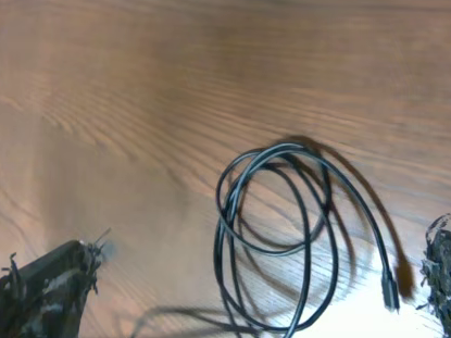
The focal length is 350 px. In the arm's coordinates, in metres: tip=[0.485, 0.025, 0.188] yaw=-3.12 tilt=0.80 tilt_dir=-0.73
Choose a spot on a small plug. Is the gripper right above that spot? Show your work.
Small plug: at (389, 287)
Where the gripper would land: (414, 212)
Gap right in the picture ≈ -0.019 m
Gap up in the picture ≈ -0.056 m
Picture right, in the arm's axes = (cos(yaw), sin(yaw)) = (cos(-3.12), sin(-3.12)) = (-1.000, -0.022)
Picture up, in the arm's axes = (-sin(yaw), cos(yaw)) = (0.022, -1.000)
Move = gap right × picture right + gap up × picture up = -0.019 × (-1.000, -0.022) + (-0.056) × (0.022, -1.000) = (0.018, 0.056) m
New position = tip + move = (0.485, 0.025) + (0.018, 0.056) = (0.503, 0.081) m
Distance to move = √(0.018² + 0.056²) = 0.059 m
Lined up (within 0.02 m)? 0.059 ≥ 0.02, so no
